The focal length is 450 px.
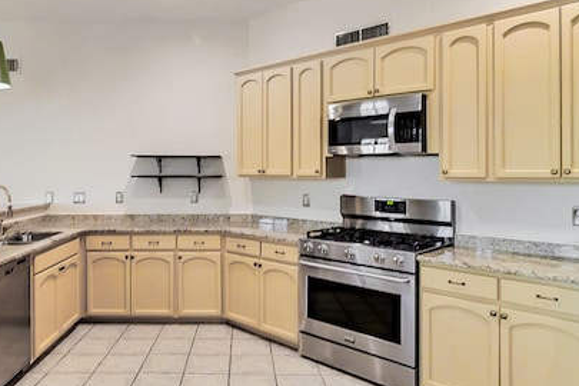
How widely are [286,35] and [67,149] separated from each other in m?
2.46

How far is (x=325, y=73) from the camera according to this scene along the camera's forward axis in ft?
11.7

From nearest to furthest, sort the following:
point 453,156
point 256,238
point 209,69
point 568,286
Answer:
point 568,286 → point 453,156 → point 256,238 → point 209,69

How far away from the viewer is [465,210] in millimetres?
3220

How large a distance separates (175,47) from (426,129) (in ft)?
8.78

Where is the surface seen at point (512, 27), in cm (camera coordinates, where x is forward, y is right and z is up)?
(272, 127, 96)

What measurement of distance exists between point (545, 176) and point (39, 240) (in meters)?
3.45

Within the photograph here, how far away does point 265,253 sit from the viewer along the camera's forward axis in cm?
371

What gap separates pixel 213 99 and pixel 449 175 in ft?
8.06

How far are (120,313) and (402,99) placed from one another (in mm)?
3005

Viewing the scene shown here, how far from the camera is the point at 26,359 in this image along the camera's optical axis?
2880 millimetres

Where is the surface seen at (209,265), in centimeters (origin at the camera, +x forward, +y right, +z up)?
(404, -74, -65)

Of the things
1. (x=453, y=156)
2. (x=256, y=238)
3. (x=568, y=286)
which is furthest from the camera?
(x=256, y=238)

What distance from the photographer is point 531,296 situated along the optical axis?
8.02ft

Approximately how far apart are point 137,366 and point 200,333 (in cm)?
77

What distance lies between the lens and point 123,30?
14.3ft

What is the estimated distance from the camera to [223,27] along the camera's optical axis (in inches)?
175

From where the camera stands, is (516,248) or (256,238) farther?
(256,238)

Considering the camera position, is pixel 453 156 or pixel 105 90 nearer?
pixel 453 156

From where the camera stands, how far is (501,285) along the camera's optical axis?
2.54m

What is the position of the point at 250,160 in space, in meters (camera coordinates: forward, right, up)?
(4.09, -0.37, 0.30)

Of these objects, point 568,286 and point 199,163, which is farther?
point 199,163

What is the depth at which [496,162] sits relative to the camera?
111 inches
